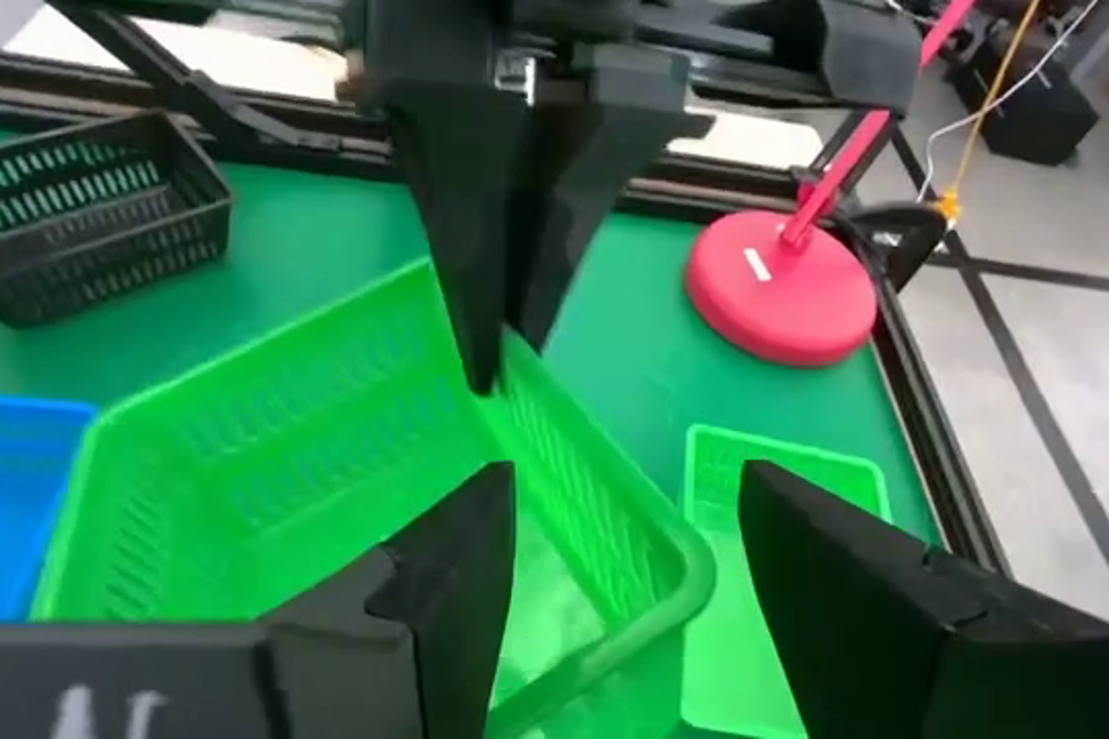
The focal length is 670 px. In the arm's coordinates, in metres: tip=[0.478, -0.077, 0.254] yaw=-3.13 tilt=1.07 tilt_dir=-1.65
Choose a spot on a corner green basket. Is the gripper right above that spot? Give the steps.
Corner green basket: pixel (265, 462)
Where the gripper would land: below the picture
Gap right in the picture ≈ -0.085 m
Gap up in the picture ≈ 0.051 m
Picture right, in the arm's axes = (cos(yaw), sin(yaw)) = (cos(-3.13), sin(-3.13)) = (-1.000, -0.012)
Picture up, in the arm's axes = (-sin(yaw), cos(yaw)) = (0.012, -1.000)
Move = gap right × picture right + gap up × picture up = -0.085 × (-1.000, -0.012) + 0.051 × (0.012, -1.000) = (0.086, -0.050) m
New position = tip + move = (0.478, -0.077) + (0.086, -0.050) = (0.564, -0.127) m
Length of the move = √(0.086² + (-0.050)²) = 0.099 m
Lined up (within 0.02 m)? 0.099 ≥ 0.02, so no
